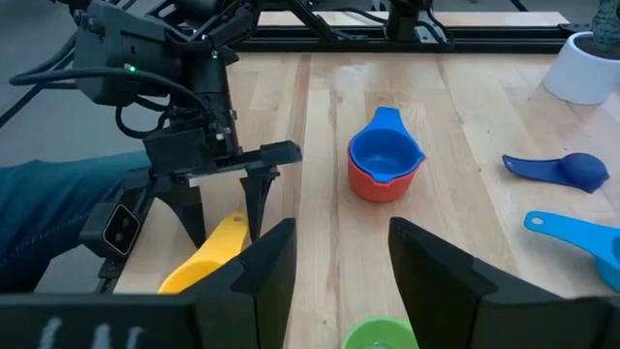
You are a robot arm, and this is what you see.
I'm aiming for the blue handle near <595, 237>: left or right from here?
right
I'm aiming for the green cup: left or right from here?
right
The blue handle near <595, 237>: still ahead of the fingertips after they advance 8 cm in the direction they face? Reply YES or NO.
YES
How far forward of the tool tip is the green cup, along the tool axis? (Unit: cm) Roughly is fine. Leave out the unit.
10
